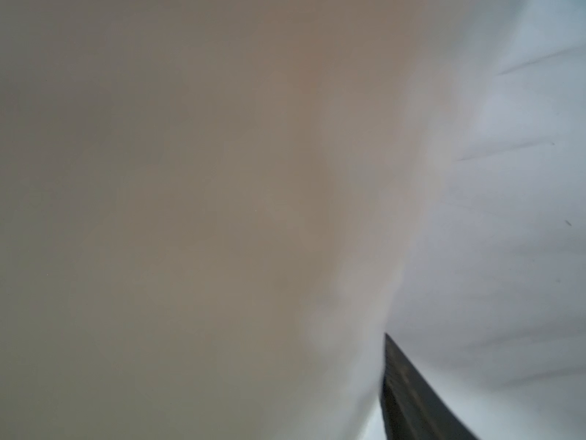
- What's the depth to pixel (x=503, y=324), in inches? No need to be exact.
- 6 in
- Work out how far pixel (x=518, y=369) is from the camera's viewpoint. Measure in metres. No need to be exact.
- 0.14 m
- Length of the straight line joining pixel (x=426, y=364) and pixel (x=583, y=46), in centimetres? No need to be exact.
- 22 cm
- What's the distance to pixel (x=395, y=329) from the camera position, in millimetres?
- 154 mm
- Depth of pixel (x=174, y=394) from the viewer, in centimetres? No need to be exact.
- 15 cm
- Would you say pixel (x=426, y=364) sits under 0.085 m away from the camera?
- no
